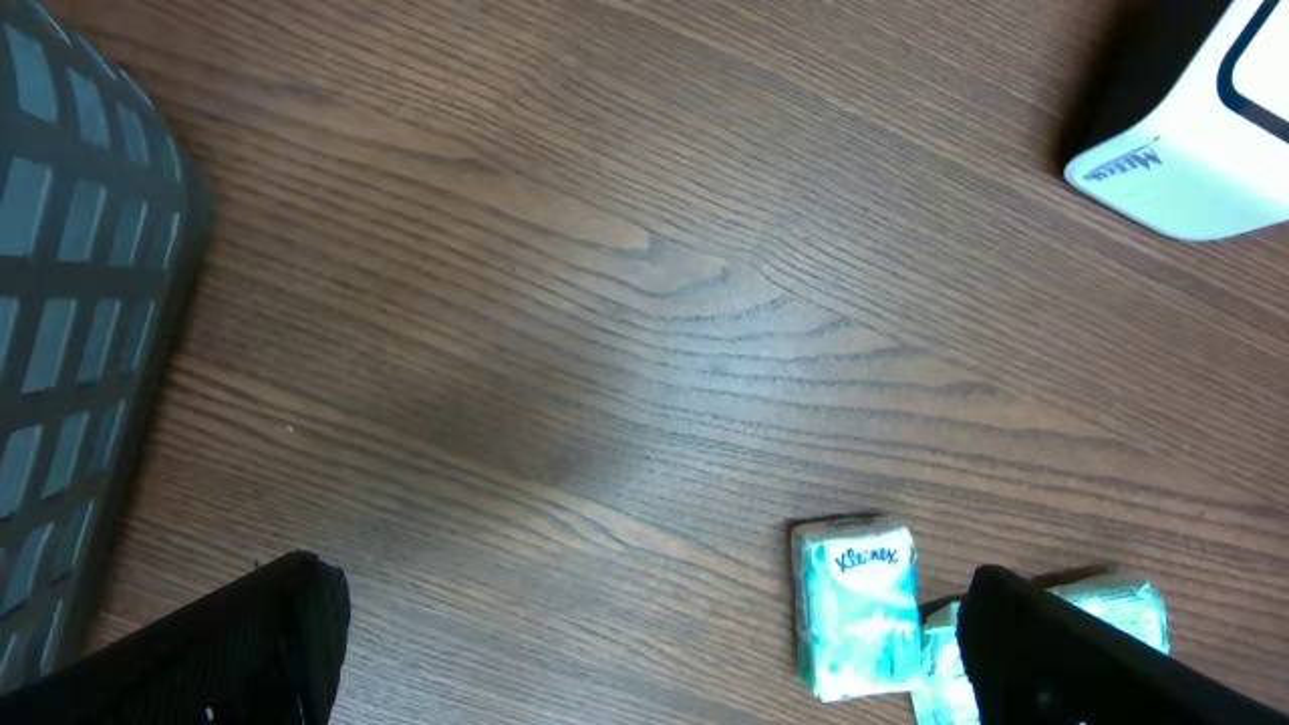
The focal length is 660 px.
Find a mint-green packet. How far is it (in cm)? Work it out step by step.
Position in the image: (852, 552)
Endpoints: (797, 612), (918, 605)
Span in the image = √((918 - 797)² + (612 - 605)²) = 121 px
Actual span ≈ 5.2 cm
Distance = focal length × actual span / span in the image = 660 × 5.2 / 121 = 28.4 cm
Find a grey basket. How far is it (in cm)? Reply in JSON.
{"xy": [105, 220], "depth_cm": 18.5}
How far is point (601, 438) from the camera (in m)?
0.295
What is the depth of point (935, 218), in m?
0.311
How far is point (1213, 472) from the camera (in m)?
0.341
